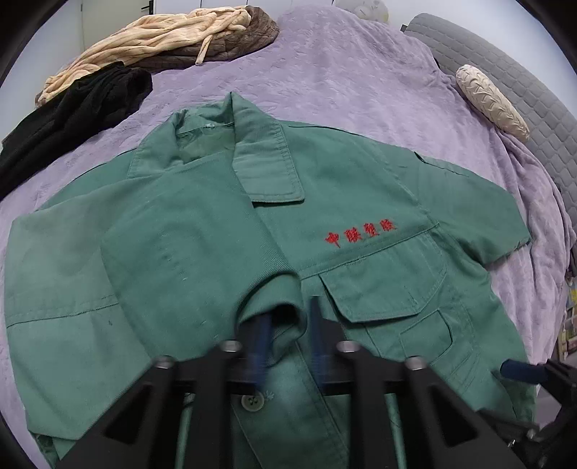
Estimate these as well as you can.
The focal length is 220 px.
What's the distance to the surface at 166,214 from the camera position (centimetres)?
13.6 centimetres.

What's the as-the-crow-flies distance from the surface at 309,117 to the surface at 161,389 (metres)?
0.335 metres.

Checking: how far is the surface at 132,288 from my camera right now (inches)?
4.6 inches.

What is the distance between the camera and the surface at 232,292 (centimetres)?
10.4 centimetres.

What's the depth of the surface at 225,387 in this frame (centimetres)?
5.5 centimetres.

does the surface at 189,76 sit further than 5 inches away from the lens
Yes.

